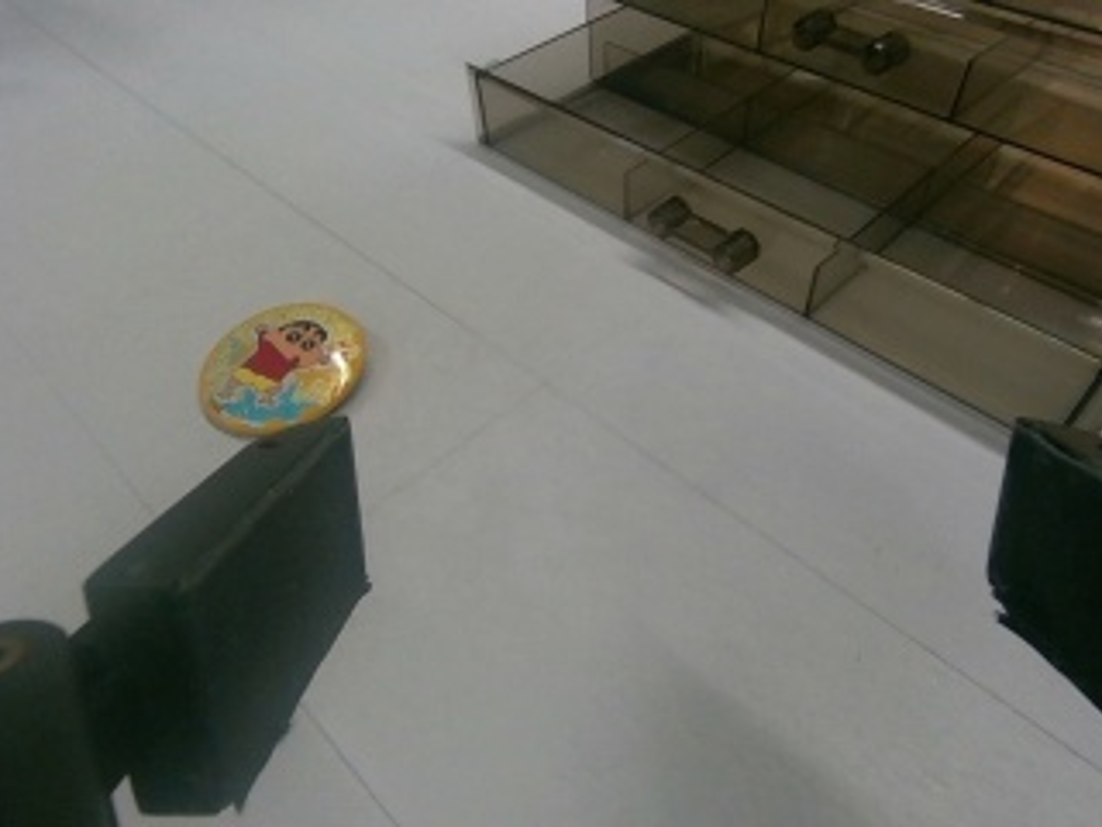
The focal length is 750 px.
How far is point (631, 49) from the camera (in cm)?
30.0
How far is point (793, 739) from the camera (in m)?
0.141
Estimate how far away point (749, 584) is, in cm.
16.3
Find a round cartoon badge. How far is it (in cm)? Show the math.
Position in the image: (284, 370)
Edge pixels: (201, 392), (366, 342)
Size in the image = sqrt((366 - 201)^2 + (392 - 342)^2) = 172 px
Physical size ≈ 4.3 cm
Depth = focal length * physical size / size in the image = 750 * 4.3 / 172 = 18.8 cm
